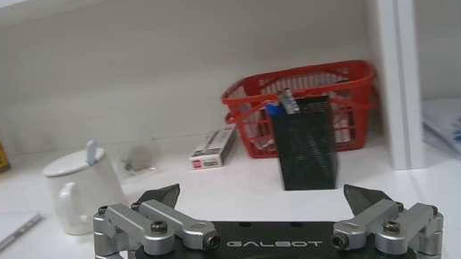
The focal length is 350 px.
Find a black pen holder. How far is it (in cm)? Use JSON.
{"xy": [307, 153], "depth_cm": 44.0}
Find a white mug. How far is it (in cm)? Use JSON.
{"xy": [85, 193], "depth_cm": 45.0}
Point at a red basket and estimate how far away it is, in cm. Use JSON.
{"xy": [349, 119], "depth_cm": 52.2}
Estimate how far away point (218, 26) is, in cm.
68.5
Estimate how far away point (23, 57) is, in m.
0.83
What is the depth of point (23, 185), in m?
0.69
